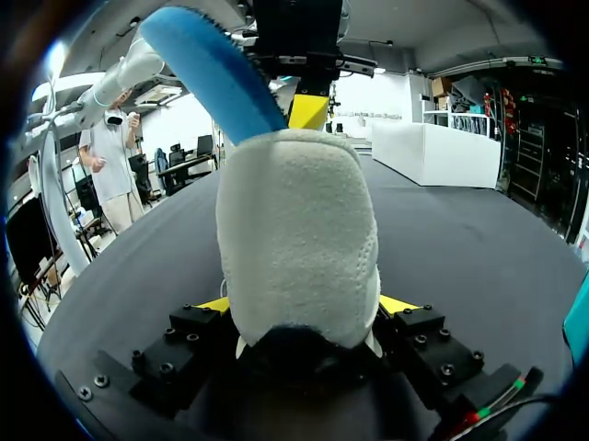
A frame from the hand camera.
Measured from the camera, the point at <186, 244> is 9.0 in away.
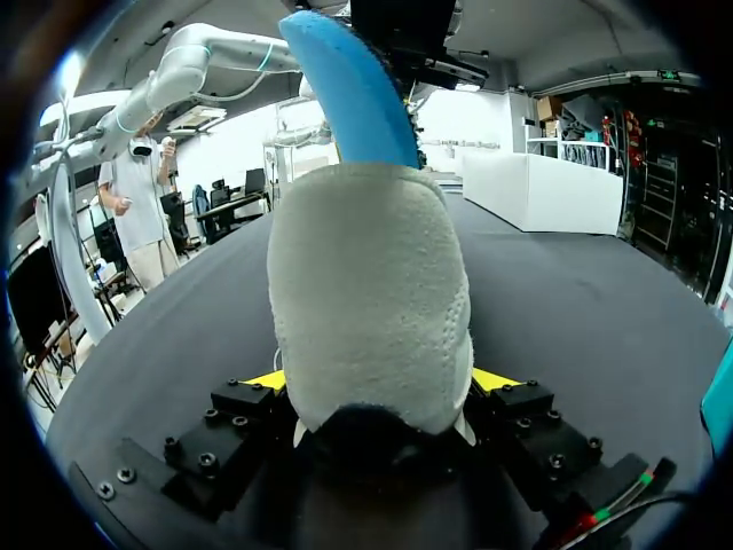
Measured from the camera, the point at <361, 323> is 2.5 in away.
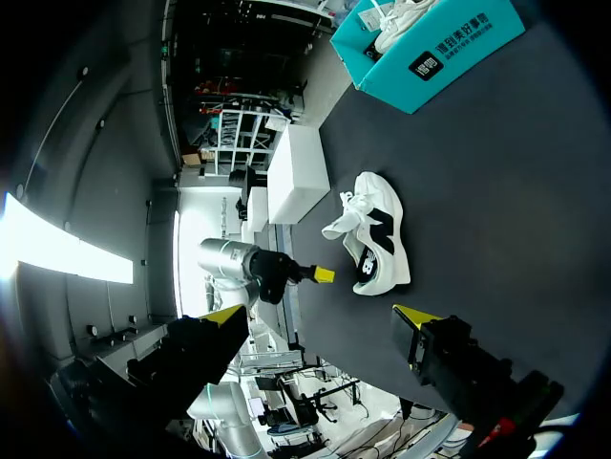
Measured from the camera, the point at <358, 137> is 21.4 in away.
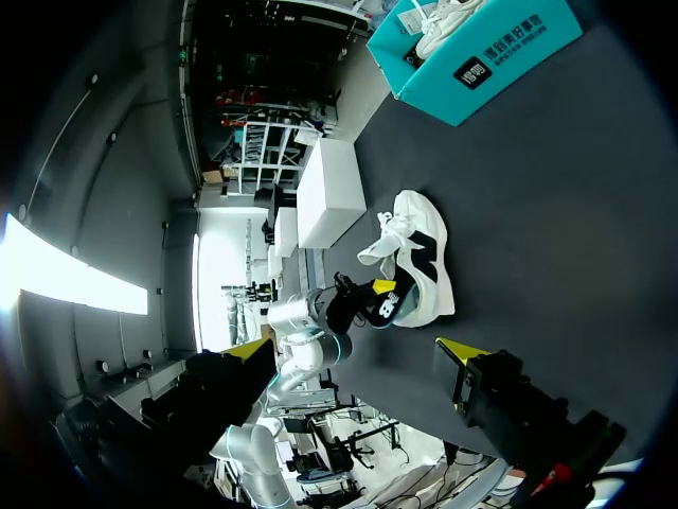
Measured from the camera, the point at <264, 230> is 173.1 in away.
